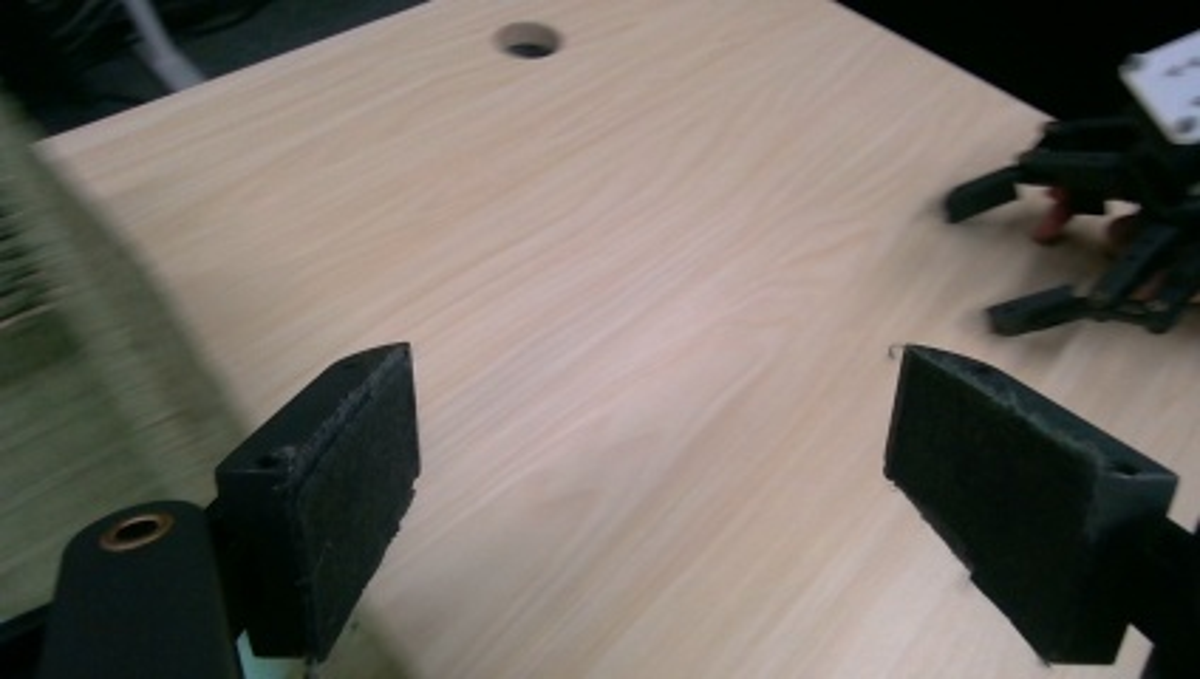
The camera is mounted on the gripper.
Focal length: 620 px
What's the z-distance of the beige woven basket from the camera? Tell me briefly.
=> It's about 26.2 cm away.
